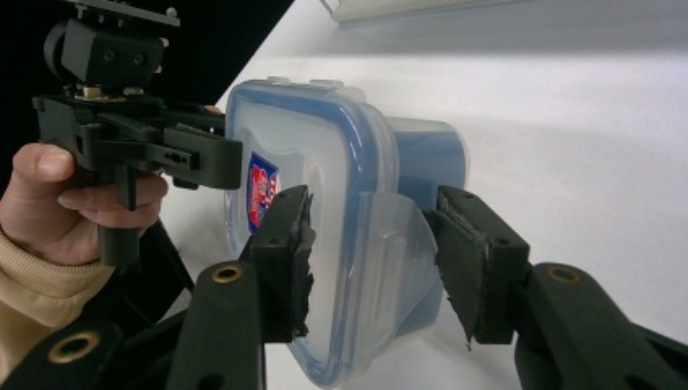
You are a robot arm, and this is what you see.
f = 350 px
**Depth to point (528,161), please. Give it in centimeters. Reply in plain English.**
Estimated at 17.3 cm.

**Quick one: depth of point (463,47) in centimeters? Reply in plain English.**
Estimated at 24.3 cm.

**Depth check: is point (560,166) in front of point (463,60) from the camera's point of view? Reply YES or NO.**
YES

**Depth estimate for point (352,177), please. Give it in centimeters. Reply in plain English.**
8.4 cm.

**What's the depth to point (409,213) in centimeters? Reply in plain English.**
Looks like 8.8 cm.

**How far away from the viewer does point (348,252) sit in centimeters? Reply in plain English.**
Its depth is about 8.5 cm.

**Estimate the distance that separates point (348,252) and point (409,213). Give it in centimeters. Reply in plain English.**
Straight line: 1.8 cm.

